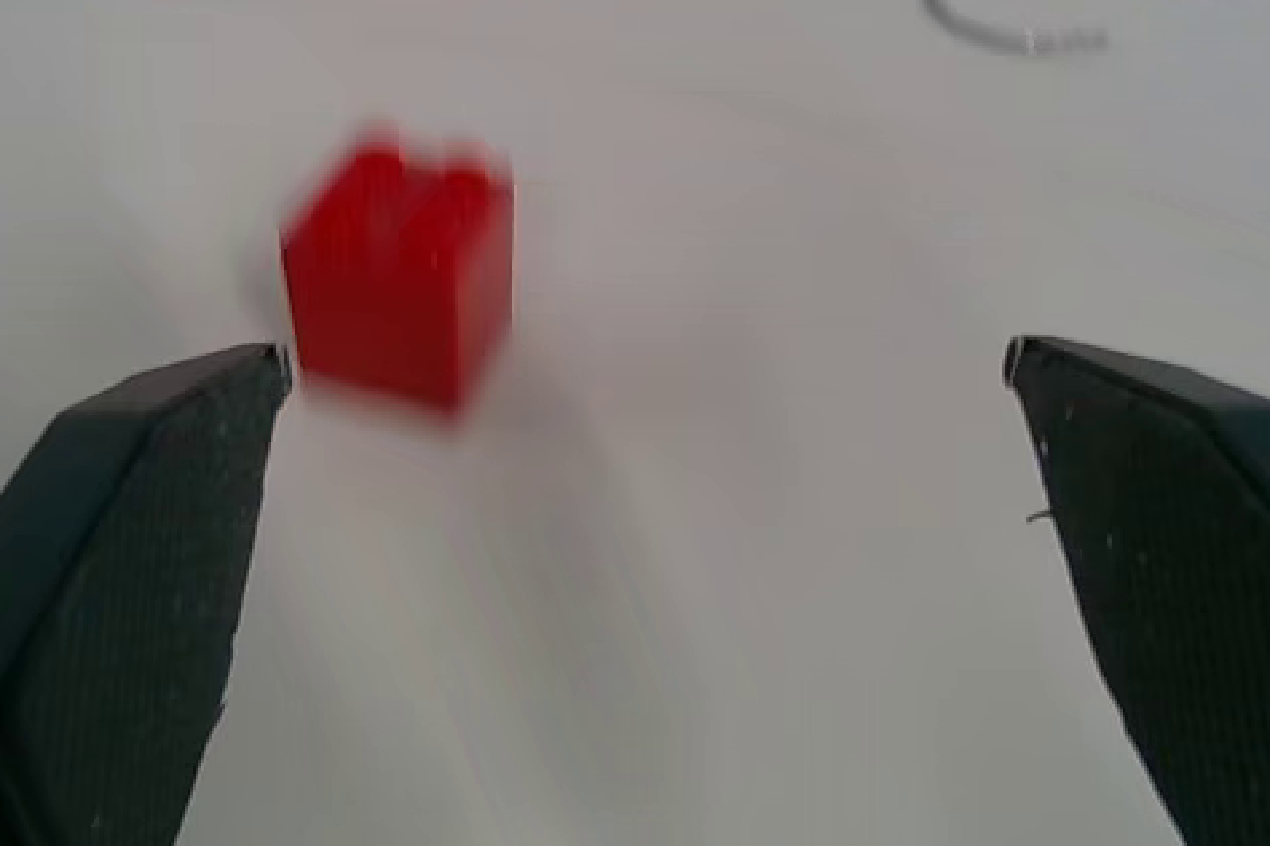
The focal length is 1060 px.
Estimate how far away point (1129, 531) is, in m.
0.082
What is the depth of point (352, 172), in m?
0.193
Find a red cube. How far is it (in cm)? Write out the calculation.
Location: (395, 258)
Opposite edges: (372, 389), (423, 162)
Apparent span = sqrt((423 - 372)**2 + (389 - 162)**2) = 233 px
Physical span ~ 4.3 cm
Distance = focal length * physical span / apparent span = 1060 * 4.3 / 233 = 19.6 cm
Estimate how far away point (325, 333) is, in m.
0.192
